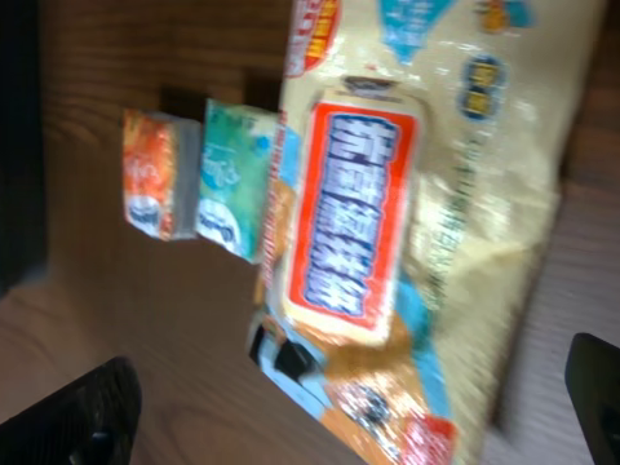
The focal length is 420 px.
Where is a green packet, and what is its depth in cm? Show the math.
Pixel: (239, 127)
Edge pixels: (223, 245), (243, 106)
Size in pixels = sqrt((243 - 223)^2 + (245 - 106)^2) = 140 px
Actual size ≈ 7.0 cm
Distance = focal length * actual size / size in pixels = 420 * 7.0 / 140 = 21.0 cm
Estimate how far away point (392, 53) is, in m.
0.141
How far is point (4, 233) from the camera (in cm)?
38.2
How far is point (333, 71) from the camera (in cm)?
15.5
